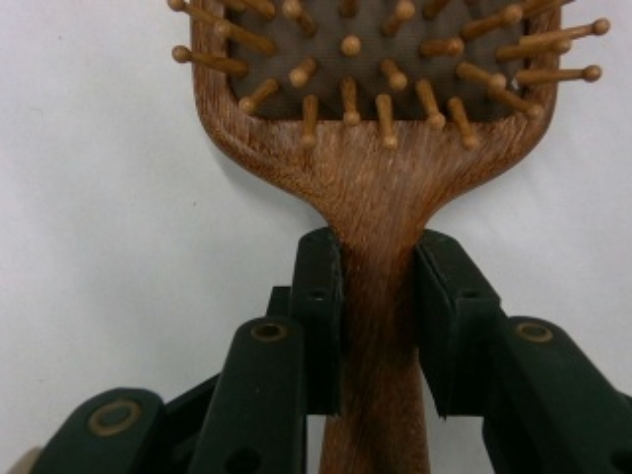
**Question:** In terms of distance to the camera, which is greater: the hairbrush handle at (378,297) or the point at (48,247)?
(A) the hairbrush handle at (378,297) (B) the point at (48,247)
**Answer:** B

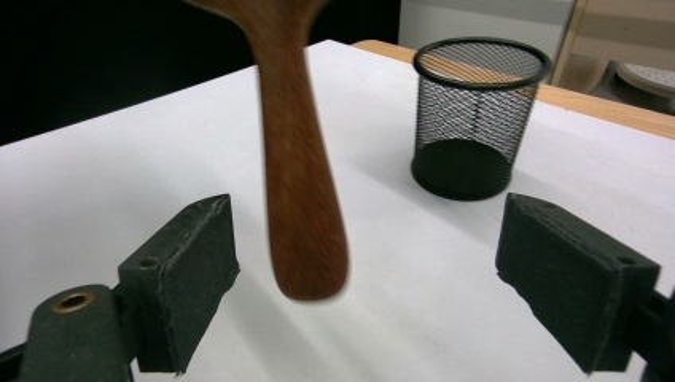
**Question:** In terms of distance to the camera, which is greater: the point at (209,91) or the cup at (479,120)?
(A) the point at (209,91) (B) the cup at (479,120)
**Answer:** A

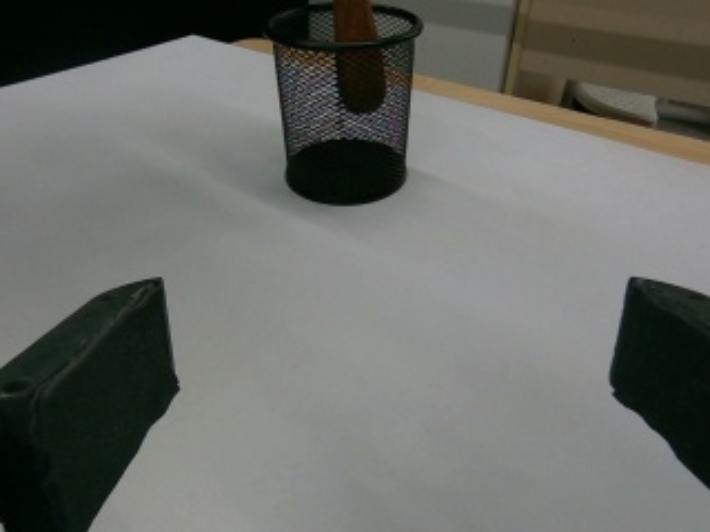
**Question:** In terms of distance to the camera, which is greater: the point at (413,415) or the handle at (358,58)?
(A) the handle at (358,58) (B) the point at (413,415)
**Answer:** A

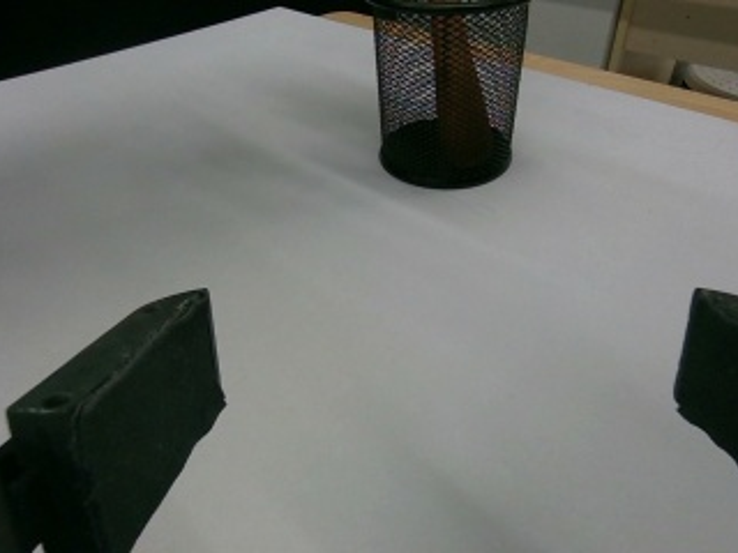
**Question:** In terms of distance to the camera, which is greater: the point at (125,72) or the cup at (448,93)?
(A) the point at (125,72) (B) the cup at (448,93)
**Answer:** A

